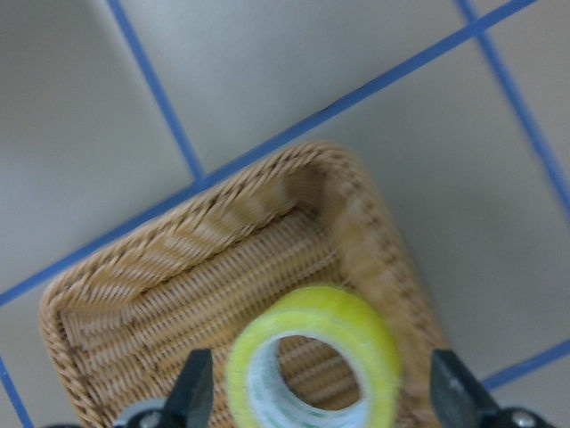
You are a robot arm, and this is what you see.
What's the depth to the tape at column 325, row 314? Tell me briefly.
About 9.9 inches.
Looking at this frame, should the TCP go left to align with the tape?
nope
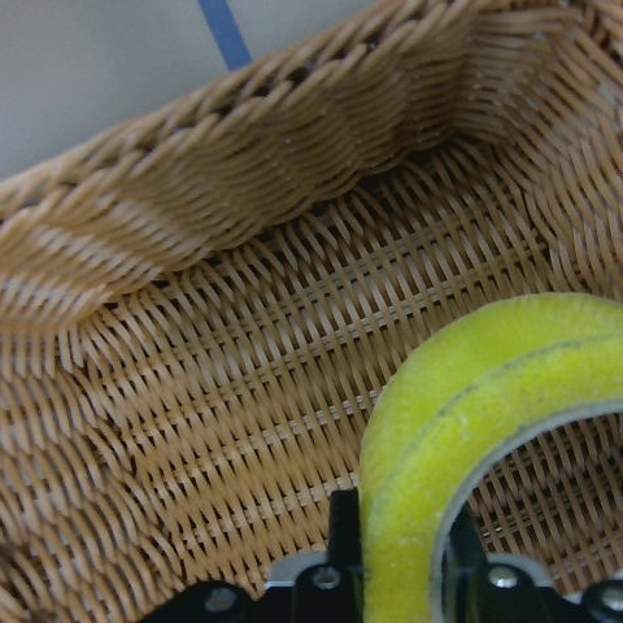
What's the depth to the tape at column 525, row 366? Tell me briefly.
About 4.7 inches.
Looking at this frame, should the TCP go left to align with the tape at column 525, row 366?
nope
